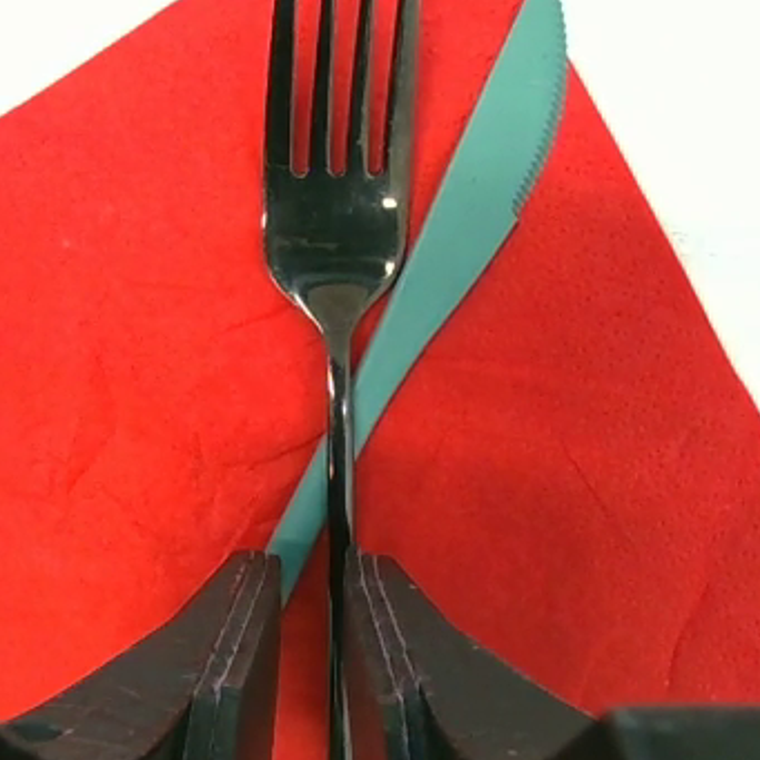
**Question:** are my fingertips left of the teal knife at [507, 139]?
**Answer:** Yes

**Question:** Is the dark grey fork at [333, 223] inside the sphere of radius 3 cm centered on the gripper fingertips?
**Answer:** No

**Question:** Is advancing the gripper 11 cm enough to take its fingertips past the teal knife at [507, 139]?
**Answer:** Yes

